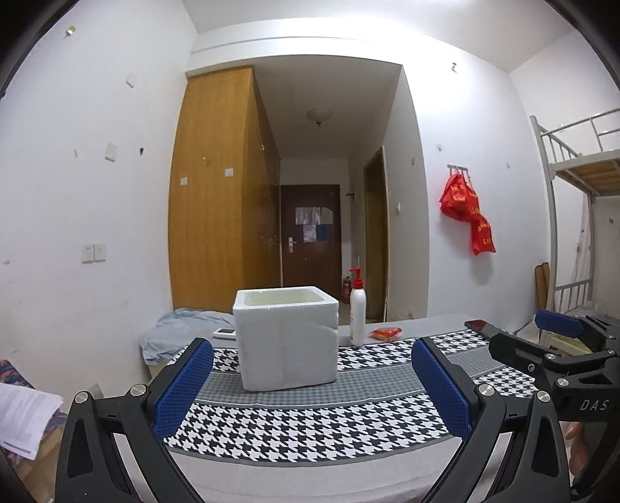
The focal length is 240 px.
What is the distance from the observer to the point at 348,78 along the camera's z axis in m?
1.684

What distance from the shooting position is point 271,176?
9.601 ft

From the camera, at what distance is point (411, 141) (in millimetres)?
1560

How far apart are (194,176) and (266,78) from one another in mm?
1195

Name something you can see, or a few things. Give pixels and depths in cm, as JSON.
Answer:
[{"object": "light blue cloth", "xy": [182, 333], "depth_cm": 125.2}, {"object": "small red packet", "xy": [386, 333], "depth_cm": 60.4}, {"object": "houndstooth tablecloth", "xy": [310, 426], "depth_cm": 29.6}, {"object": "white foam box", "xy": [286, 337], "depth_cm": 38.5}]

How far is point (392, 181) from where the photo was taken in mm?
2074

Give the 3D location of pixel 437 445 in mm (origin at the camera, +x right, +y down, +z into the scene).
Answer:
(166, 232, 219)

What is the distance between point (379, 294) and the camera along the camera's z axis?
3074mm

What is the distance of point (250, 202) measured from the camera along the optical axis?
1.788m

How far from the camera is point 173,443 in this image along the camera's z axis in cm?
22.2

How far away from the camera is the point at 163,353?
1070 millimetres

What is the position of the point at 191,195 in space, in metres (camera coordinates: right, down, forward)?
(-0.867, -0.533, 1.499)

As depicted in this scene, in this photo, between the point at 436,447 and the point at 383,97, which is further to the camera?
the point at 383,97

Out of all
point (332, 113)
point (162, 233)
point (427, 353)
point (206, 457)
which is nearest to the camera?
point (427, 353)

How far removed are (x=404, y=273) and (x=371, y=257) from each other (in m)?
1.138

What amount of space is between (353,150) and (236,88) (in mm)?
2535

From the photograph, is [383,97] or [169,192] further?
[383,97]

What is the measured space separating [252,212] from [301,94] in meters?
1.414
